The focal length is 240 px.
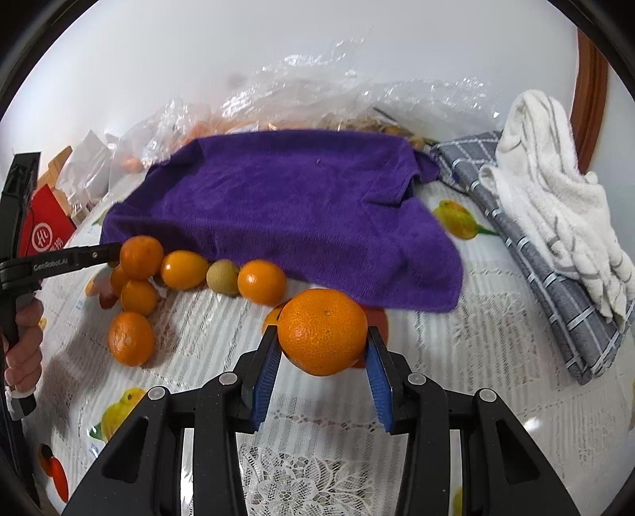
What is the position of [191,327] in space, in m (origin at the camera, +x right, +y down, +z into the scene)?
(-0.098, 0.042, 0.160)

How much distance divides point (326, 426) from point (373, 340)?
0.061 metres

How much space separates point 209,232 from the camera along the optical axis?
0.581 feet

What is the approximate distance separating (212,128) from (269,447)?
435mm

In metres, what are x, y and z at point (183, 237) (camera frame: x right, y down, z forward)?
(-0.120, -0.029, 0.186)

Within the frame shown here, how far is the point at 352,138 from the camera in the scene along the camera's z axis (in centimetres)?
28.3

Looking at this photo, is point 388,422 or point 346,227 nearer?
point 388,422

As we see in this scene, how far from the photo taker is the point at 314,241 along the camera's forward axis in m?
0.160

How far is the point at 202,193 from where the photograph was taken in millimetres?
266

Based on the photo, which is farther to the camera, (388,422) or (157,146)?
(157,146)

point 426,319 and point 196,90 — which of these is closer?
point 426,319

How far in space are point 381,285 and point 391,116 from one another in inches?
10.97

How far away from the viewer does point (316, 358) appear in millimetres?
100

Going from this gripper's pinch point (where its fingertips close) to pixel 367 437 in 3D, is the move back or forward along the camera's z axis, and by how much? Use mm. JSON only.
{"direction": "back", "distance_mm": 18}

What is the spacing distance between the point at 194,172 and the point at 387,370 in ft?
1.184

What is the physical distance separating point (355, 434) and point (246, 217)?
0.675 ft

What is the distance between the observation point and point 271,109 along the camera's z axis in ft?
1.056

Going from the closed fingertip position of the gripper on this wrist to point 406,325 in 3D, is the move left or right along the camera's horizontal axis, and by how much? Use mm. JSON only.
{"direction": "right", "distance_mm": 55}

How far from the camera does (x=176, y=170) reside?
11.42 inches

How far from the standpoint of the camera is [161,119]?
0.315 meters

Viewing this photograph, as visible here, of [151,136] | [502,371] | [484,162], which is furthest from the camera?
[151,136]

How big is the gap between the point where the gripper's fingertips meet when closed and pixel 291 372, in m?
0.034

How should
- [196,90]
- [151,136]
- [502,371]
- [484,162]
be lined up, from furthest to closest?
[196,90] > [151,136] > [484,162] > [502,371]

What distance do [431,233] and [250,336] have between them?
0.455 feet

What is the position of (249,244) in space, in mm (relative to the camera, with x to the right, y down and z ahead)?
(-55, -19, 176)

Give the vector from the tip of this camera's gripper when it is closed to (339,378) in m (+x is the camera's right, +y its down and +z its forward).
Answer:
(0.009, 0.027, 0.006)

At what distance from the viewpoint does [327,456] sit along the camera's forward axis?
105 millimetres
